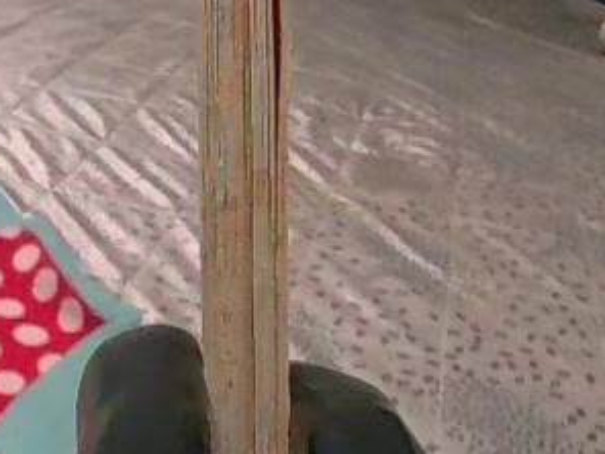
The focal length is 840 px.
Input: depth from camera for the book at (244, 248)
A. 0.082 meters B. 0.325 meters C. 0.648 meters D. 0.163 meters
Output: A
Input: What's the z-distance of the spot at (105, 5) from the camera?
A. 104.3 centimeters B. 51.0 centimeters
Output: A
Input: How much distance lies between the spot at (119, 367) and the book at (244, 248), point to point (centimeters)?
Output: 1.7 centimeters.
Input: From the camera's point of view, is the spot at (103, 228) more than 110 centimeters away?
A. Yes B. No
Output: B
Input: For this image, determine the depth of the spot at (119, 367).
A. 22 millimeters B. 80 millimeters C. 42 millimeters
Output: B
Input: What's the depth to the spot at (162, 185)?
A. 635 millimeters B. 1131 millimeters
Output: A
